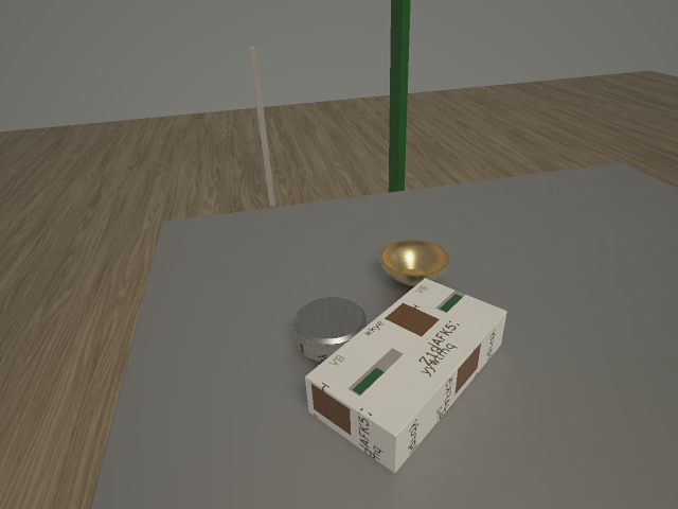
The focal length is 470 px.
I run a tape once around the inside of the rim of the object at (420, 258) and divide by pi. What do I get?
8.7 cm.
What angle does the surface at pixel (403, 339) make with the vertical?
90 degrees.
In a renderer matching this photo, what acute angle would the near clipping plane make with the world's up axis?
31 degrees.
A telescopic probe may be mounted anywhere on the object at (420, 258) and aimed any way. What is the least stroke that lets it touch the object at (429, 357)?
2.3 cm.
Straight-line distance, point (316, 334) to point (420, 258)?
23.1 cm.
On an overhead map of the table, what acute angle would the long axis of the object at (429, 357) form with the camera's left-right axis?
49 degrees.
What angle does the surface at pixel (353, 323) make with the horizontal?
1 degree.
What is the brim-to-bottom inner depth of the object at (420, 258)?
3.3 cm.
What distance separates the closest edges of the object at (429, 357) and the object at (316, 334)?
1.2 cm.
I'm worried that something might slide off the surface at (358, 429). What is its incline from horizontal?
90 degrees.
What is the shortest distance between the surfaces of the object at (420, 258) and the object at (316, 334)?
7.6 cm.
